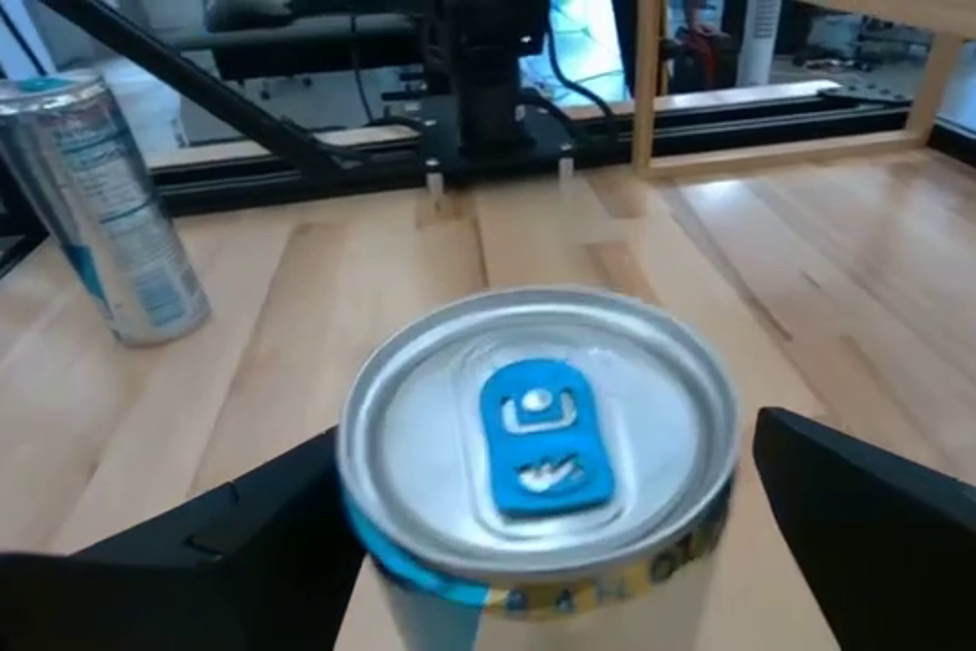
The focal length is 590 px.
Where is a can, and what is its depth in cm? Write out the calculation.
Pixel: (537, 449)
Endpoints: (338, 469), (734, 469)
Apparent size = 734 - 338 = 396 px
Real size ≈ 5.1 cm
Depth = focal length × real size / apparent size = 590 × 5.1 / 396 = 7.6 cm
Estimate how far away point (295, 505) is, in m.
0.072
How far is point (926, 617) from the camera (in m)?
0.068
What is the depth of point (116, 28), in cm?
38.9
